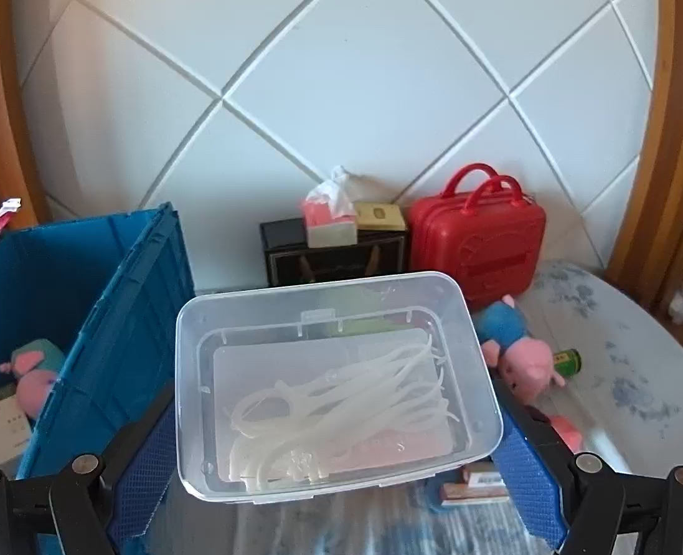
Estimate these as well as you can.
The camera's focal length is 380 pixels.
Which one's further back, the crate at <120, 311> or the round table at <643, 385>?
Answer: round table
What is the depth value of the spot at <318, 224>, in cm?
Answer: 68.1
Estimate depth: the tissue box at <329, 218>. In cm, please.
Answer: 68.5
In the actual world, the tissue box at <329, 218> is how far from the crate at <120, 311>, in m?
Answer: 0.405
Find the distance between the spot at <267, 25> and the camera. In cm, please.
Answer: 60.9
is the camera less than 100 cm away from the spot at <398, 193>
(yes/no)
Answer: Yes
